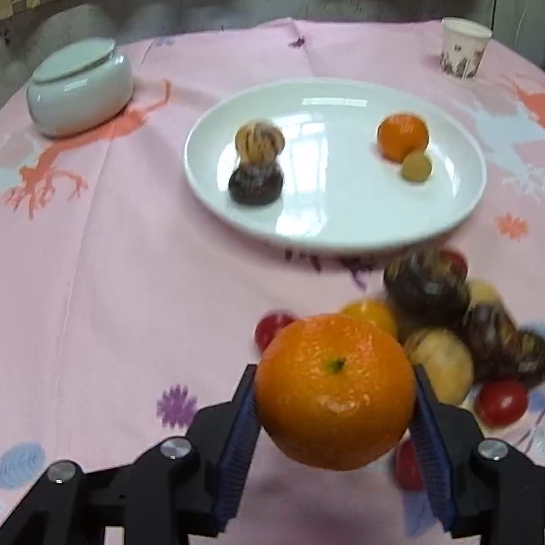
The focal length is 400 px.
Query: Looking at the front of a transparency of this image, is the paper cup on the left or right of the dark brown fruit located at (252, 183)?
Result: Right
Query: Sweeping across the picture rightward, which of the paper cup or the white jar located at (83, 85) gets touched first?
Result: The white jar
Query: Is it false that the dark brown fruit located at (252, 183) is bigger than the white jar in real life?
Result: Yes
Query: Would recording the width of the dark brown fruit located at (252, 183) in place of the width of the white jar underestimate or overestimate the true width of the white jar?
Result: Underestimate
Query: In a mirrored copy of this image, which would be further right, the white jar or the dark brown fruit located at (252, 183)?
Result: The white jar
